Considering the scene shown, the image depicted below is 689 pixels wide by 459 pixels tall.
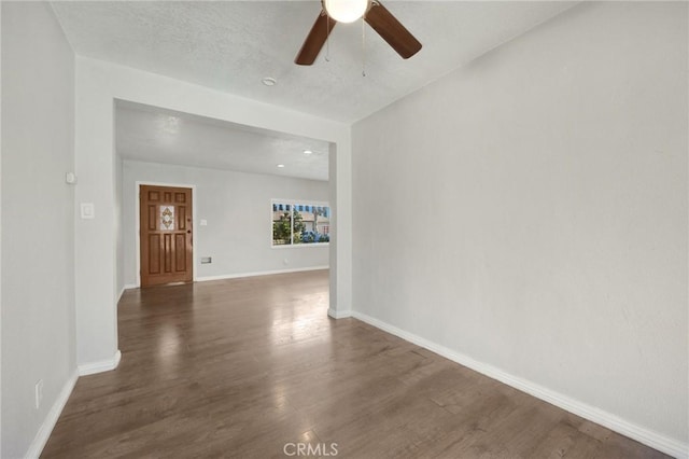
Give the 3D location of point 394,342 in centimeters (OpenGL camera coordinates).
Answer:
(52, -117, -293)

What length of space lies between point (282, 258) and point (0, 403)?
6246 millimetres

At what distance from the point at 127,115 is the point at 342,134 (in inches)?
101

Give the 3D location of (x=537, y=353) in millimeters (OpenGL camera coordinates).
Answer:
(1350, -869, -1972)

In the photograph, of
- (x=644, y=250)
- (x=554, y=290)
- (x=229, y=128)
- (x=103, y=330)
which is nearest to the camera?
(x=644, y=250)

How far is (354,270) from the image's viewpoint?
12.3 feet

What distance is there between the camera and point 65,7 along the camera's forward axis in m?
1.75

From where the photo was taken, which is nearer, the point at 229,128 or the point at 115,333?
the point at 115,333

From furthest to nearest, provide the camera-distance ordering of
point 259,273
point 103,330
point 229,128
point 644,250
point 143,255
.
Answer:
point 259,273, point 143,255, point 229,128, point 103,330, point 644,250

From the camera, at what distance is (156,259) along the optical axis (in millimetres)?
5793

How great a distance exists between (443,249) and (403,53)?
5.37 feet

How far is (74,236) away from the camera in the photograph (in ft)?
7.25

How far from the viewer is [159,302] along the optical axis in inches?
177

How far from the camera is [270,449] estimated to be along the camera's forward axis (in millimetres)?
1501

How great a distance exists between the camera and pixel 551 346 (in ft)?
6.23

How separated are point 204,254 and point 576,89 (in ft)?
21.5

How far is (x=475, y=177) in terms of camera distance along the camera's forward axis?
2348 millimetres

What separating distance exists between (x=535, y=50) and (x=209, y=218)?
6217 millimetres

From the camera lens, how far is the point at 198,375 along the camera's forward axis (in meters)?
2.26

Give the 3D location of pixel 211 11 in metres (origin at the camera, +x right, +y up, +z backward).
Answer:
(-0.84, 1.38, -1.78)

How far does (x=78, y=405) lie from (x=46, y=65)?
84.6 inches

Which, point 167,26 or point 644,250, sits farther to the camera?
point 167,26

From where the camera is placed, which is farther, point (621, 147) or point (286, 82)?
point (286, 82)
